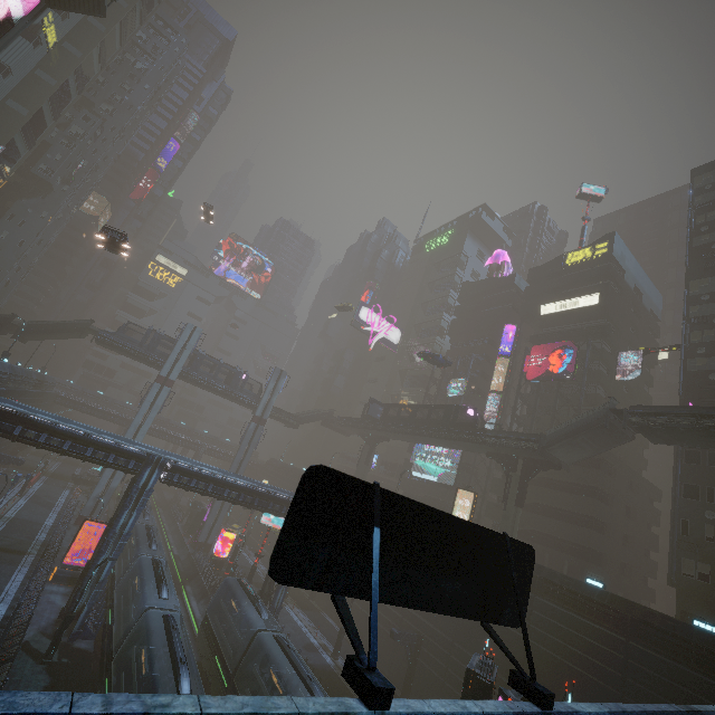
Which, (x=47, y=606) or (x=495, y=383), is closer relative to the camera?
(x=47, y=606)

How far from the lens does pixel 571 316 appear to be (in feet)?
160

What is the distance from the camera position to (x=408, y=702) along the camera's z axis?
5.54 metres

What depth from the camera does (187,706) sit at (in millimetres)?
3842

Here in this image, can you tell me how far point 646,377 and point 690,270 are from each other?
17.3 metres

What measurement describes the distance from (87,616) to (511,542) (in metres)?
28.2

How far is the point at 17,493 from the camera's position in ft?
146

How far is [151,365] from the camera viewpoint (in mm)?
50094

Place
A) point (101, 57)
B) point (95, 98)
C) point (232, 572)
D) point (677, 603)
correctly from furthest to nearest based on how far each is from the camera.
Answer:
point (95, 98)
point (101, 57)
point (232, 572)
point (677, 603)

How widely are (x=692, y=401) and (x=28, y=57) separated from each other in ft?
278

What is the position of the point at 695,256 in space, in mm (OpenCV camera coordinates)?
(36217, -10835, 38312)

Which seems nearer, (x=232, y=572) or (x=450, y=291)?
(x=232, y=572)

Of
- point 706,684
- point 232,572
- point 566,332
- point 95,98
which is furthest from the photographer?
point 95,98

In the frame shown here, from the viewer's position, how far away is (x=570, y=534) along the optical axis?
119ft

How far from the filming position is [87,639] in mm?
23453

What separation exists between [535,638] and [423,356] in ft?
91.7

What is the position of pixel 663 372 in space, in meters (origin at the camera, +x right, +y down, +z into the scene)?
(63.57, 3.14, 74.38)

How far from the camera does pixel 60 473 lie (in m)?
60.9

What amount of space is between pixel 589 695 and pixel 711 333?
3256cm

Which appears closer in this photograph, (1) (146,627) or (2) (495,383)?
(1) (146,627)

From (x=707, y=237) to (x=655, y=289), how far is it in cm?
1844

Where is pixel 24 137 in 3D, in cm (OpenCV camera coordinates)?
(-4480, -2949, 4803)

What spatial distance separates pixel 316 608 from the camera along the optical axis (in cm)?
4344
